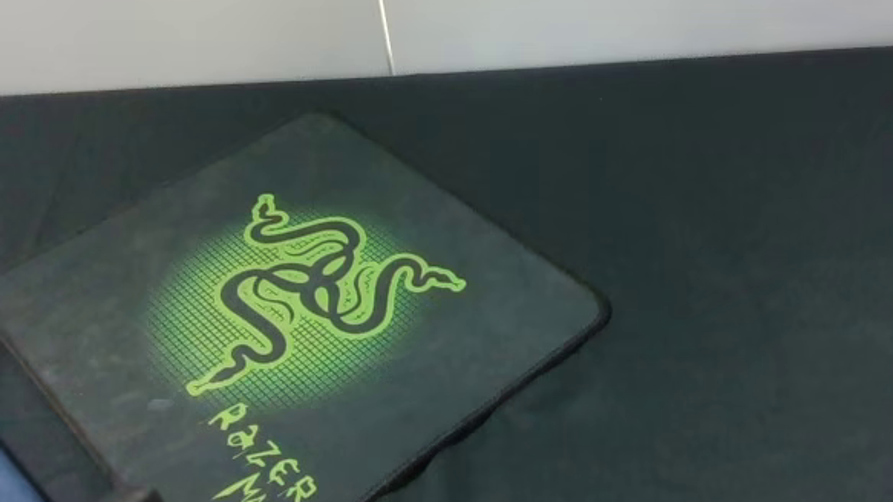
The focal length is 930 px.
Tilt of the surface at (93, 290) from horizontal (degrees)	1
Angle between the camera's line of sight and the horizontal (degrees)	43
